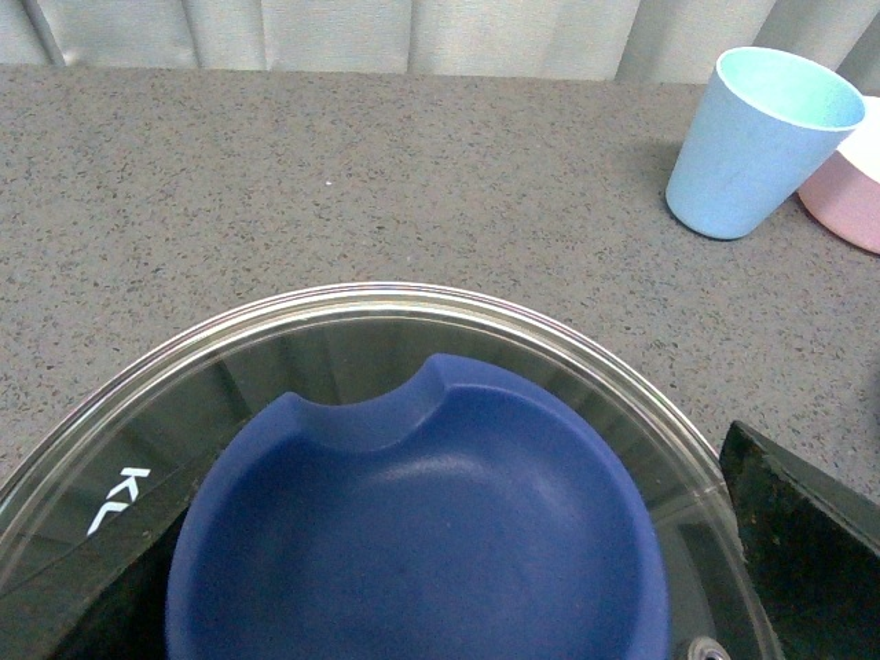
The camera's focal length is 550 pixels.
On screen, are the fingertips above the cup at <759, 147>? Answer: no
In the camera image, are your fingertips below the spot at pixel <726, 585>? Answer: no
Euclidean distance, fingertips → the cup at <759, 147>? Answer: ~25.1 cm
